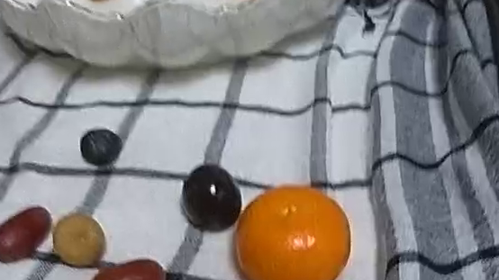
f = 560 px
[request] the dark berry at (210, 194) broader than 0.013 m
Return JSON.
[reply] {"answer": true}
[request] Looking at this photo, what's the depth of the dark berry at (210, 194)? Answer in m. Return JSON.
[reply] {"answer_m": 0.235}
